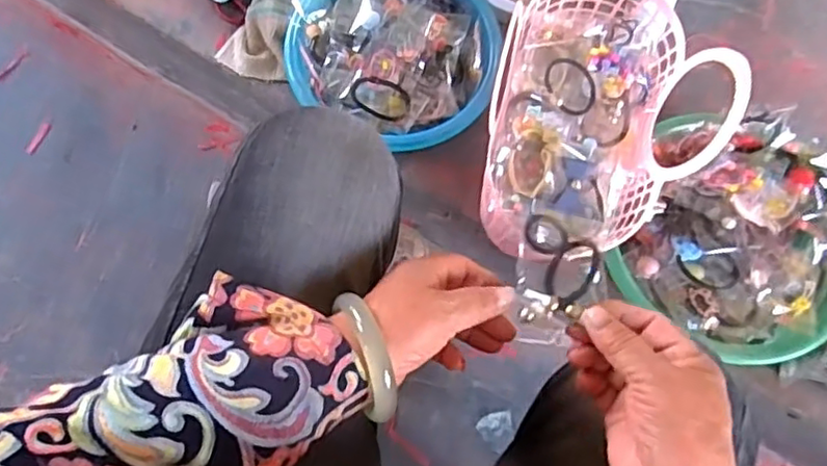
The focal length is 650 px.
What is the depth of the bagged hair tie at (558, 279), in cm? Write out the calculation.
Opposite edges: (556, 214), (556, 345)
Actual size ≈ 8.6 cm
Apparent size = 345 − 214 = 131 px
Depth = focal length × actual size ÷ apparent size = 650 × 8.6 ÷ 131 = 42.7 cm
